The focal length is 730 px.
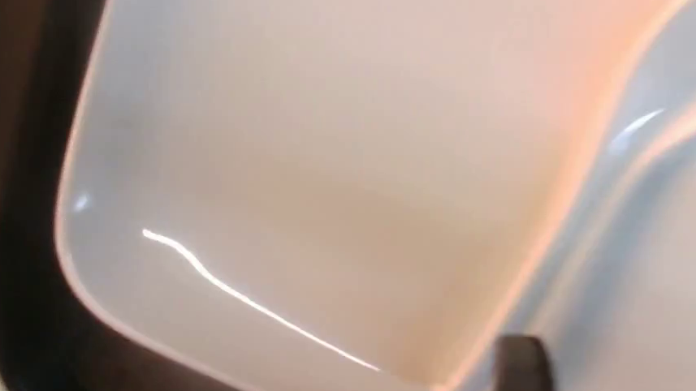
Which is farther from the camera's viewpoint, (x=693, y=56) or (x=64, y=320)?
(x=64, y=320)

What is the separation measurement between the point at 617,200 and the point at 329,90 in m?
0.092

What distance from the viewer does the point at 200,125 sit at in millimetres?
227

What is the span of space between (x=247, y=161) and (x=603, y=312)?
117 millimetres

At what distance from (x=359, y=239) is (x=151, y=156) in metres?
0.066

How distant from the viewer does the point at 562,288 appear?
0.713 ft

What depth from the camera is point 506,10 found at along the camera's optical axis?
210 millimetres

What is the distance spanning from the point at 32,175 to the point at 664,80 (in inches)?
7.16

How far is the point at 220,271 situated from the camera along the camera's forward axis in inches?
9.03

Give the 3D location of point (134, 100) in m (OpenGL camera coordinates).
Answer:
(-0.061, 0.027, -0.223)

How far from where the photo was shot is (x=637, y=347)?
216 mm

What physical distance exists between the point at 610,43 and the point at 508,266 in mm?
72

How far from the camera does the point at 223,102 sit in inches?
8.93

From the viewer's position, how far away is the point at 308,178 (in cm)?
22.8

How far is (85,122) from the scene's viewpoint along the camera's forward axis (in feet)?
0.716

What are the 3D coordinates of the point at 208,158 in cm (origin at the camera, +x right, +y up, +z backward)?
(-4.2, 1.1, -22.8)

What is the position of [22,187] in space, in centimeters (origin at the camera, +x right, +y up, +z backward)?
(-9.2, 0.2, -22.4)

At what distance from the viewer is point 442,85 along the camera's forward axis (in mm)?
216
